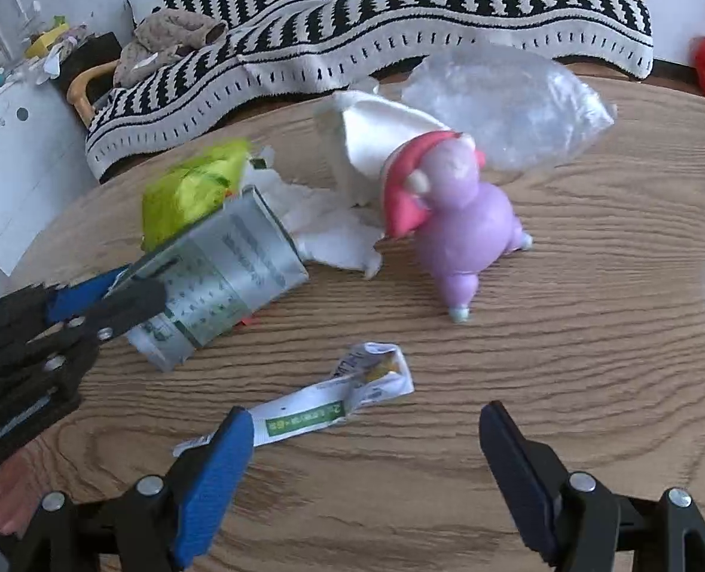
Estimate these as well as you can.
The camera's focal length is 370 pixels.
Range to pixel (387, 132)?

Close to 6.2 in.

At what distance from the camera does pixel (280, 411) appear?

Roughly 5.5 in from the viewpoint.

depth of pixel (626, 146)

Around 8.2 in.

the depth at pixel (572, 500)?

It's roughly 2.3 in from the lens.

